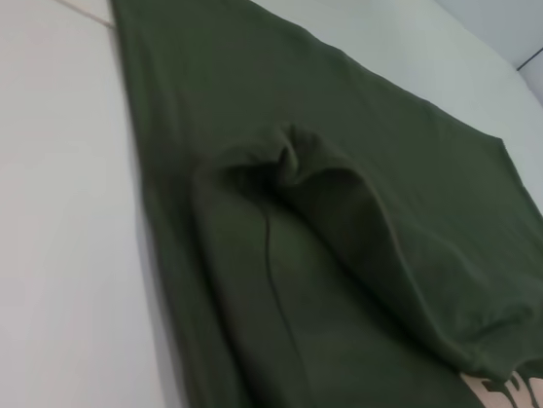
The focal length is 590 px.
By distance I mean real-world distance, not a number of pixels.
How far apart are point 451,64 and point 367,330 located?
0.611 m

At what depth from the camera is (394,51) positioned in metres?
0.679

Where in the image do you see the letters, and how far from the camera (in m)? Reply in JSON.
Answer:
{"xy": [537, 404], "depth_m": 0.375}

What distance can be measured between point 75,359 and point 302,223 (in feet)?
0.526

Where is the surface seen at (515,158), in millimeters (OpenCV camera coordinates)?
(302, -57, 744)

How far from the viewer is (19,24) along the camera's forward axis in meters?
0.281

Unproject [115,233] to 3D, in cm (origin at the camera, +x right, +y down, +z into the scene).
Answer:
(-6.3, 1.2, 24.1)

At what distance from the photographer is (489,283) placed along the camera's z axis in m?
0.435

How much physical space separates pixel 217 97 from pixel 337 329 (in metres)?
0.154

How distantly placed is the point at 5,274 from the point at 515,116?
0.844 meters

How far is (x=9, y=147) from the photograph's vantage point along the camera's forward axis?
9.13 inches

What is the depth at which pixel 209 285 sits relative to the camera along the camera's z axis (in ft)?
0.825

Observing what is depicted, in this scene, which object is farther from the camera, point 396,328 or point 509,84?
point 509,84

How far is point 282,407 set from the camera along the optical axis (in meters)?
0.227

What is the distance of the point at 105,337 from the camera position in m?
0.208

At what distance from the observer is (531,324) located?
44.4 cm

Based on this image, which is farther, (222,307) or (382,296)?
(382,296)

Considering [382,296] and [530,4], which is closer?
[382,296]
